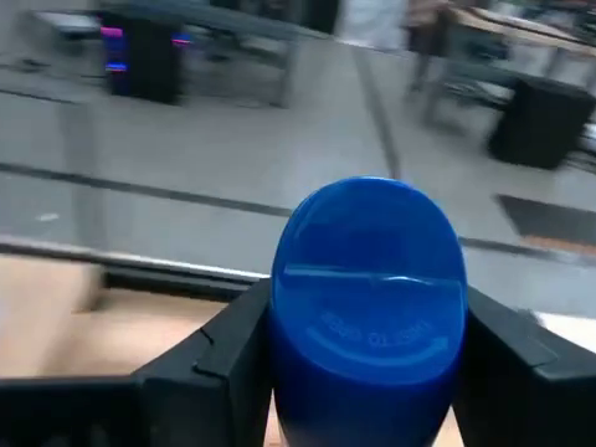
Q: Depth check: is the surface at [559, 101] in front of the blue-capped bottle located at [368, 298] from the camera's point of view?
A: No.
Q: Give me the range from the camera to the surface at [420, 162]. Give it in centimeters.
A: 256.8 cm.
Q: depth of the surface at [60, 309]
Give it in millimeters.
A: 285 mm.
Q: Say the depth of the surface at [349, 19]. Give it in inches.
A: 139.6 in.
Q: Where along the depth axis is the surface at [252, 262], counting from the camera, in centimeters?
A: 161.1 cm.
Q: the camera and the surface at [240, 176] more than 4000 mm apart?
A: No.
